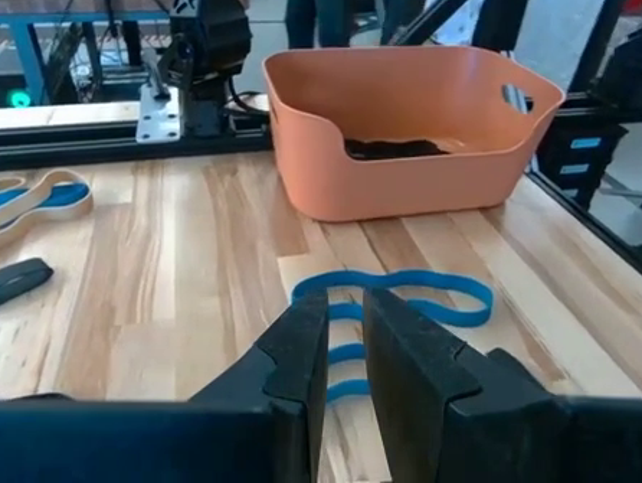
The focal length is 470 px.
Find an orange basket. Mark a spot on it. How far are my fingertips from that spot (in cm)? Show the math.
Where the fingertips would meet: pixel (350, 309), depth ≈ 11.0 cm
Orange basket: pixel (392, 94), depth ≈ 56.0 cm
Ahead = object depth - fingertip depth = 56.0 - 11.0 = 45.0 cm
Right of the fingertips ≈ 9.3 cm
Down from the fingertips ≈ -17.8 cm
Distance = √(ahead² + right² + down²) = √(45.0² + 9.3² + (-17.8)²) = 49.3 cm
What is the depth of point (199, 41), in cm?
49.0
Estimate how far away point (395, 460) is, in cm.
8.0
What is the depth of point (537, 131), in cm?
42.5
